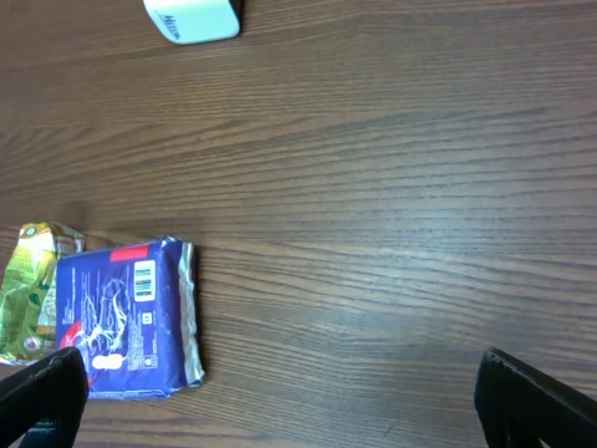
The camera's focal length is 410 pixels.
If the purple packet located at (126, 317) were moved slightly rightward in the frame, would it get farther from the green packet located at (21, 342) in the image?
yes
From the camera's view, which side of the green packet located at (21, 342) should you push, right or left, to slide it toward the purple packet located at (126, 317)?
left
